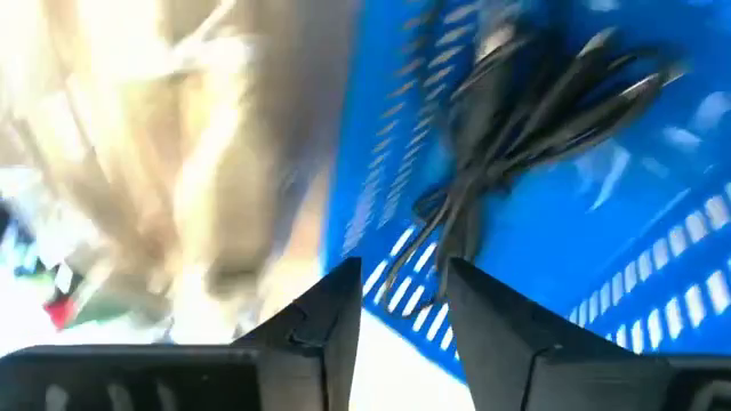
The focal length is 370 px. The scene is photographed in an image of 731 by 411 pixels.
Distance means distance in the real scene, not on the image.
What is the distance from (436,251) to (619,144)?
0.270 feet

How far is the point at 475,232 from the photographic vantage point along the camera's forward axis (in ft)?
0.537

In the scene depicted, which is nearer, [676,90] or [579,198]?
[676,90]

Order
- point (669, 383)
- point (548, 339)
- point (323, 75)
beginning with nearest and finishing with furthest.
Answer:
point (669, 383) < point (548, 339) < point (323, 75)

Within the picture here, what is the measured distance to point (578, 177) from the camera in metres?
0.133

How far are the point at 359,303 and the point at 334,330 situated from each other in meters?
0.026

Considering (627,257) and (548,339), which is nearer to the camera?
(548,339)

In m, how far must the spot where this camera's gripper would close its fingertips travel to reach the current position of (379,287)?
0.058

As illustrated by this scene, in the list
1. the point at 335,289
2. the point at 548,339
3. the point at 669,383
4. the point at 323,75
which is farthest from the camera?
the point at 323,75

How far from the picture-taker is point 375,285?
0.165 m

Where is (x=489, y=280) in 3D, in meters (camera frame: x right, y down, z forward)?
(0.029, 0.017, 0.088)

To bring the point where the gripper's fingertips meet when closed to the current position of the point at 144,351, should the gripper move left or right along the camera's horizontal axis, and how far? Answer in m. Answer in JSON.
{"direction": "left", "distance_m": 0.032}

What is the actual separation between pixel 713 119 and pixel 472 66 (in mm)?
71

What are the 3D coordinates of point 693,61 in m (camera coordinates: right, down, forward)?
(0.089, -0.041, 0.100)

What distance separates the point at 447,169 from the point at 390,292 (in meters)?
0.060

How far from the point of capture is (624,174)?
12.4 centimetres

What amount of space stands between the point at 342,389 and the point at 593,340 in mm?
48

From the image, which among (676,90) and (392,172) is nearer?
(676,90)

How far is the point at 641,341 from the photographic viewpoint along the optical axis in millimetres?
118

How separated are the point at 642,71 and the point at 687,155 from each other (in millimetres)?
30

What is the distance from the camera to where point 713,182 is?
0.112 meters

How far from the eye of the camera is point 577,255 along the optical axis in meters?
0.148

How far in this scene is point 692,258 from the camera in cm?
11.3

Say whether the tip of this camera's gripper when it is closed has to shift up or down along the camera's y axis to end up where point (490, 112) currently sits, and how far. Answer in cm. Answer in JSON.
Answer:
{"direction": "up", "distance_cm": 5.2}

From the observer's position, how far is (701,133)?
0.108 meters

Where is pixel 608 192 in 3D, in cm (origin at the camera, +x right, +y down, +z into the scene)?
(8.5, -0.6, 13.0)

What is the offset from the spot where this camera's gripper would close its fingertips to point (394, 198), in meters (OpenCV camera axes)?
(0.001, -0.024, 0.052)
